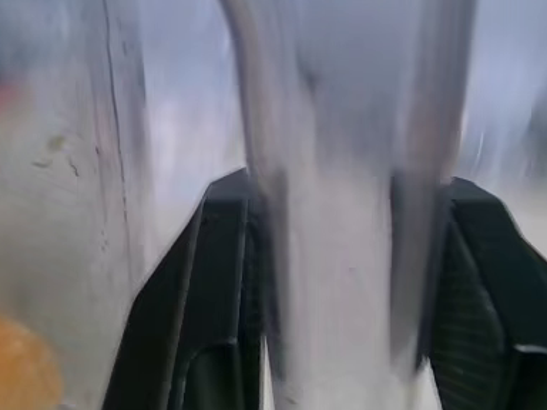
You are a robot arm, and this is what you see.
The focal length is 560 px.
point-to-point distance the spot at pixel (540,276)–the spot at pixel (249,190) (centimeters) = 3.7
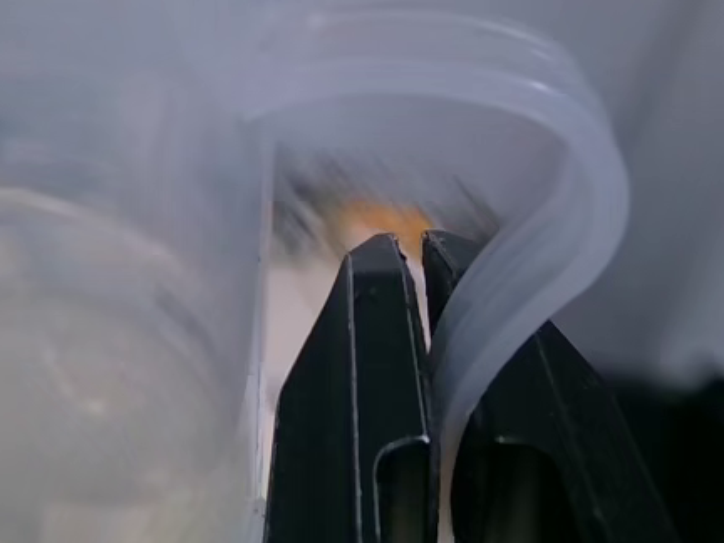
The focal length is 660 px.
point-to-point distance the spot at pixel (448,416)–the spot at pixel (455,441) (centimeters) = 0.3
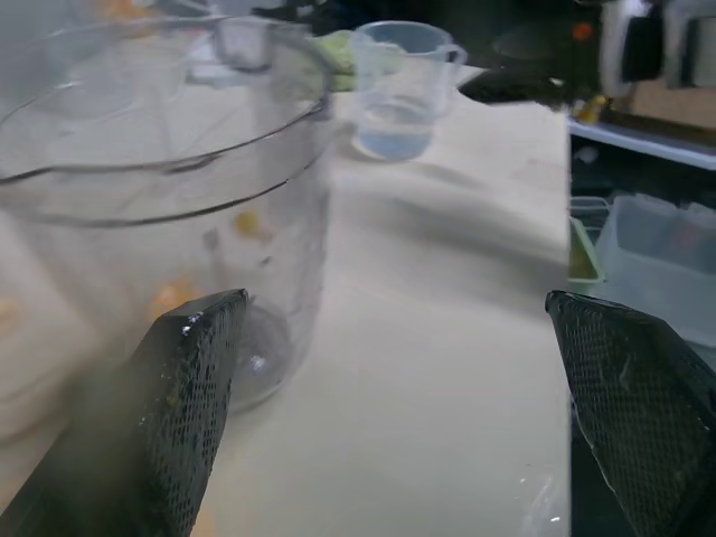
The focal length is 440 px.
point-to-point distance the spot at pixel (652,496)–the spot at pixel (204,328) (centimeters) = 7.5
